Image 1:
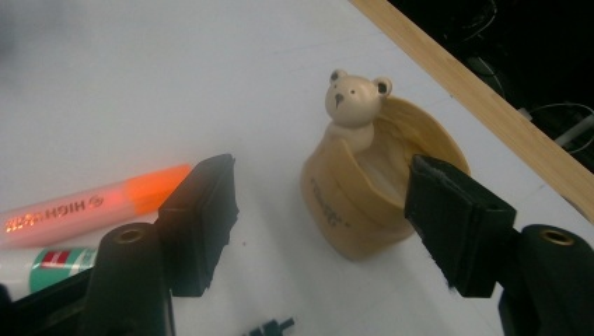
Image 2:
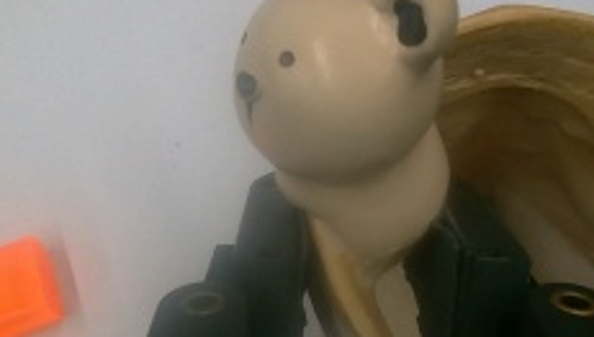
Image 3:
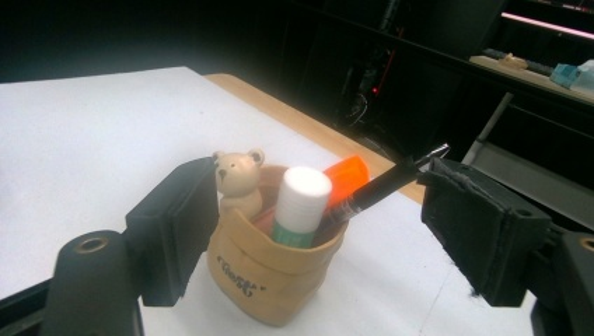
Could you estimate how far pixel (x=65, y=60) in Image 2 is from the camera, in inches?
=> 7.4 inches
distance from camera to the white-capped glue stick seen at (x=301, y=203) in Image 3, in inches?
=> 5.9 inches
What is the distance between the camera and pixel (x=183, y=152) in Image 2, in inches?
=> 6.7 inches
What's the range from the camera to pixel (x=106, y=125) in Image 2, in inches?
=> 7.0 inches
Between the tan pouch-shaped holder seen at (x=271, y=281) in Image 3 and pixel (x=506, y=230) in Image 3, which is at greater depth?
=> The tan pouch-shaped holder seen at (x=271, y=281) in Image 3
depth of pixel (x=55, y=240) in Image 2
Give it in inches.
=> 6.3 inches
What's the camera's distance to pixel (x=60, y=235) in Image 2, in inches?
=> 6.4 inches
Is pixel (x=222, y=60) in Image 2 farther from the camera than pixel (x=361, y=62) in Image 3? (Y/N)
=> N
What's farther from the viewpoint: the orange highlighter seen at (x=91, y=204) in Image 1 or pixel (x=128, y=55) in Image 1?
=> Pixel (x=128, y=55) in Image 1
